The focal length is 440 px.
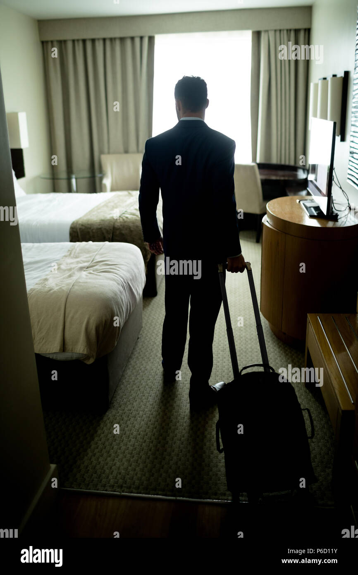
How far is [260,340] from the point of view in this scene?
1.78 m

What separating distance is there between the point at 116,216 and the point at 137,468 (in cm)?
226

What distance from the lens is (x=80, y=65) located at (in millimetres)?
5547

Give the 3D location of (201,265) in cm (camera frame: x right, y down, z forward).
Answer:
(11, -10, 210)

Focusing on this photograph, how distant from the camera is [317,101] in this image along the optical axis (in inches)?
147

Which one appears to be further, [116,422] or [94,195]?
[94,195]

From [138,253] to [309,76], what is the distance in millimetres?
3656

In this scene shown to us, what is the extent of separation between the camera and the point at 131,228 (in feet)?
11.6

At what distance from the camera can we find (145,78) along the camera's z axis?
550 cm

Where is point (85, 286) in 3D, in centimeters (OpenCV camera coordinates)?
(-47, 0, 222)

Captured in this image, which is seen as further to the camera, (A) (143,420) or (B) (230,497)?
(A) (143,420)

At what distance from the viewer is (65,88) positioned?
5.73 meters

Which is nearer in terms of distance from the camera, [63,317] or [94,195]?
[63,317]

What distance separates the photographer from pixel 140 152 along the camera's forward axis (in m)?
5.77

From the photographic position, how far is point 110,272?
2.43 metres

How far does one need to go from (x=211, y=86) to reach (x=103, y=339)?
4.47m

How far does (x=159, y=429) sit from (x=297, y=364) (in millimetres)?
968

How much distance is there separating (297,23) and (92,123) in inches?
106

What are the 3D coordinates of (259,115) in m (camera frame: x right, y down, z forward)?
(0.99, -2.10, 5.43)

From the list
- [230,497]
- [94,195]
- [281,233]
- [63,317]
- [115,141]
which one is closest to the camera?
[230,497]

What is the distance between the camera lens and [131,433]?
2137 millimetres

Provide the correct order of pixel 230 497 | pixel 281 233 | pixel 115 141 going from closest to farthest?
pixel 230 497
pixel 281 233
pixel 115 141

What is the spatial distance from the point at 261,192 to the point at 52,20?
3300 mm
